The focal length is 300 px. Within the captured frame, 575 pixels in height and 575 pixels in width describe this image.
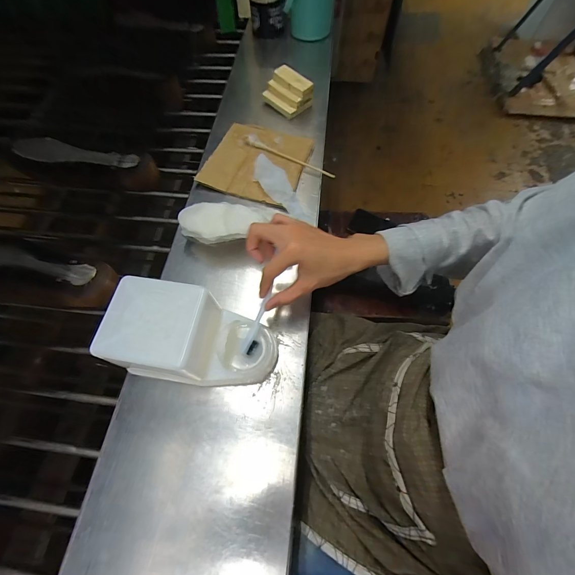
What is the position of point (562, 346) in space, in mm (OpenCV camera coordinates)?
(179, 38, 199)

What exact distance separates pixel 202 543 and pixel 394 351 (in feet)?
1.09

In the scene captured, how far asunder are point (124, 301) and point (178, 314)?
6.6cm

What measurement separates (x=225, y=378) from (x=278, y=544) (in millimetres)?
177

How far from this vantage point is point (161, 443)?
14.35 inches

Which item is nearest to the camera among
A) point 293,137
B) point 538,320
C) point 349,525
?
point 538,320

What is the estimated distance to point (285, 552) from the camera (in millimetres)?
324

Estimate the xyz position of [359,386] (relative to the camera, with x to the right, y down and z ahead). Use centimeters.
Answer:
(11.1, 15.1, 46.7)

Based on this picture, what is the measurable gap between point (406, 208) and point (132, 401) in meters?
1.52

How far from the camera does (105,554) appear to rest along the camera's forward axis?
0.32m

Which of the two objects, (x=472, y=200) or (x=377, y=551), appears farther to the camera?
(x=472, y=200)

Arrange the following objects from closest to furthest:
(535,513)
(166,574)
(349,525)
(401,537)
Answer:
1. (535,513)
2. (166,574)
3. (401,537)
4. (349,525)

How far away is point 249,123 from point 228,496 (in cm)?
63.3

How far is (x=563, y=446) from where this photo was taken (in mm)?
189

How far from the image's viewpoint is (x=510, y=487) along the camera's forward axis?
205 millimetres

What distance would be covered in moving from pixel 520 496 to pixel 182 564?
327 millimetres

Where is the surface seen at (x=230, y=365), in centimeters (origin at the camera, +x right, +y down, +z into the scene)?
(-7.2, 9.6, 37.4)

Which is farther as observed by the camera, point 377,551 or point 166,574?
point 377,551

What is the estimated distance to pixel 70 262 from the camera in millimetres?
457

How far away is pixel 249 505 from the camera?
0.34 meters

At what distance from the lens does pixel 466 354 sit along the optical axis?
0.859 feet

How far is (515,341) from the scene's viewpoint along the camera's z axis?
0.729 ft
